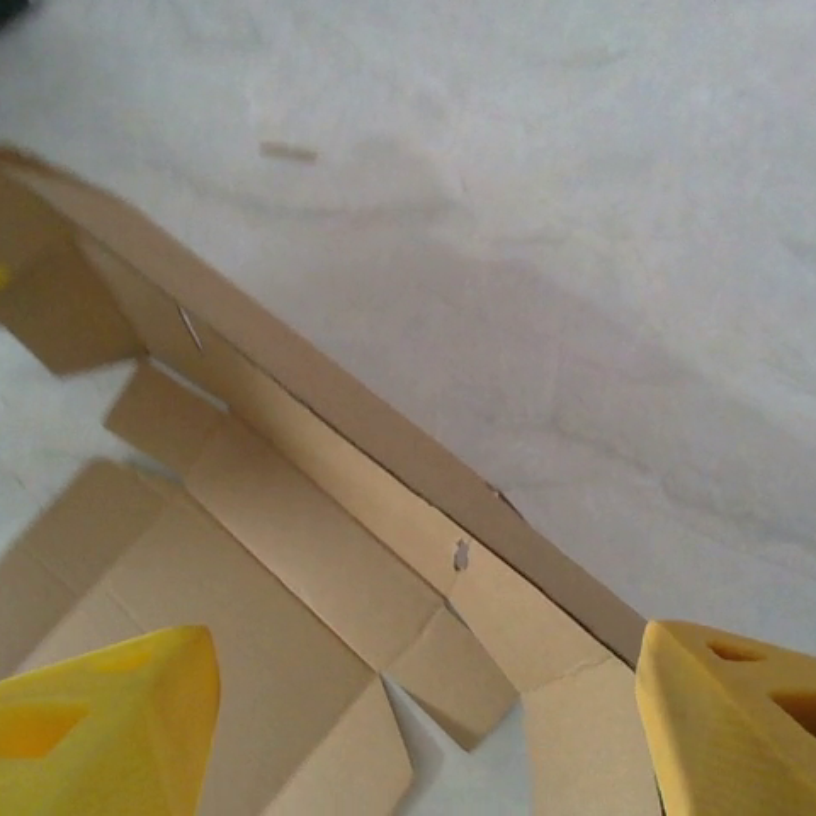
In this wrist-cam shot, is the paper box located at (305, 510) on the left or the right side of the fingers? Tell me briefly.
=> Left, as far as I can tell.
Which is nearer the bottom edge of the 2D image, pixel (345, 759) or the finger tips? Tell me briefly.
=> Pixel (345, 759) is closer to the bottom edge than the finger tips.
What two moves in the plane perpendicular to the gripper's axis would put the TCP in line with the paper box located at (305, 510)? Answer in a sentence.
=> It's 6.0 centimeters to the left and 12.7 centimeters down.
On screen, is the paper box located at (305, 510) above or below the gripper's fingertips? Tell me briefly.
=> In the picture, the paper box located at (305, 510) is above the gripper's fingertips.
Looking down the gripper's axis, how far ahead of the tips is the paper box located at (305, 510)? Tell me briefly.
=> Looks like 22.0 centimeters.
